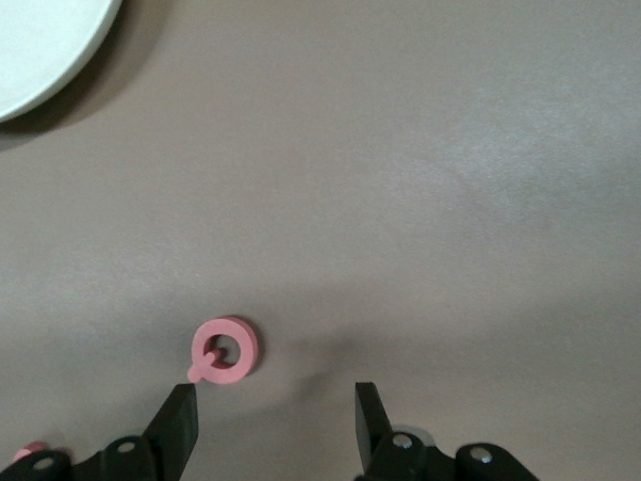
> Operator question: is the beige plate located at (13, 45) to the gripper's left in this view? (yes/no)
Yes.
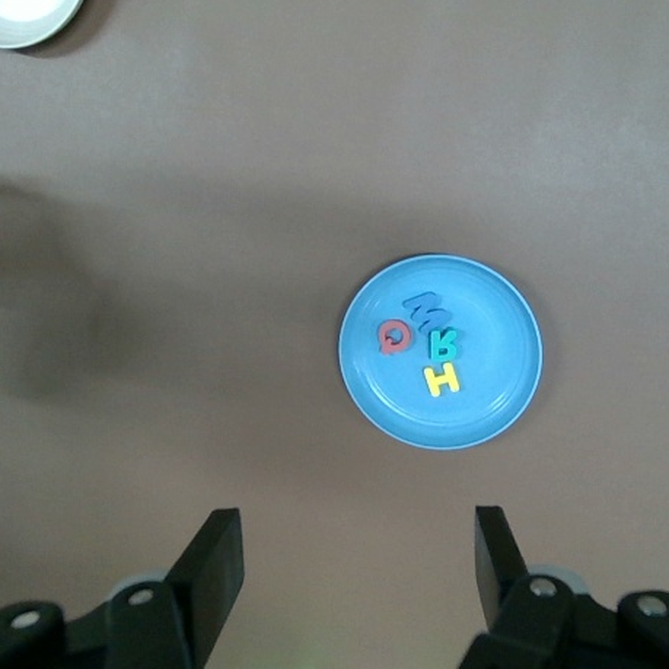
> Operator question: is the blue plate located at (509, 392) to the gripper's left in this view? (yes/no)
No.
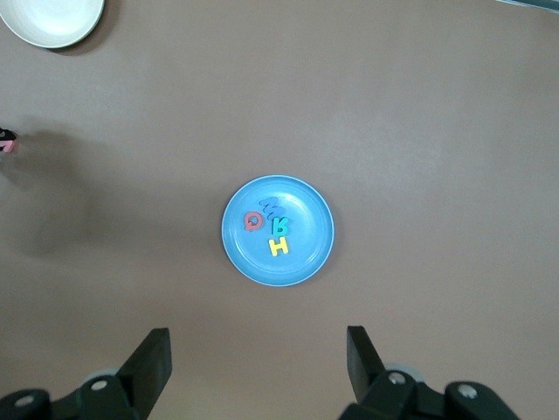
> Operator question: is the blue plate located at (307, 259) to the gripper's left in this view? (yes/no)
No.
